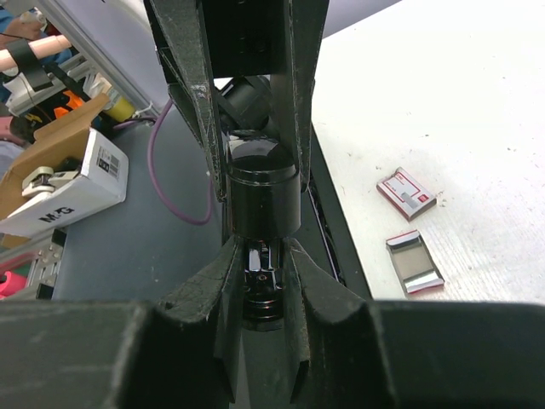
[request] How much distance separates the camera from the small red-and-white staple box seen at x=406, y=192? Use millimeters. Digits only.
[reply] 415
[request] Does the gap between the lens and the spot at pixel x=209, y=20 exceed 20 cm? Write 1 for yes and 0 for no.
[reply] 0
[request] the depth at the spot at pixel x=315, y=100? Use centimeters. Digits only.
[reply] 58.7
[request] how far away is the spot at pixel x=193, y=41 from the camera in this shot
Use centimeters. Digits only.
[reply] 12.1
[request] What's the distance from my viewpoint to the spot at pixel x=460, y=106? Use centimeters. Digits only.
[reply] 46.1
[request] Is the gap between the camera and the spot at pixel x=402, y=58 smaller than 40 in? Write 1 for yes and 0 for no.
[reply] 1
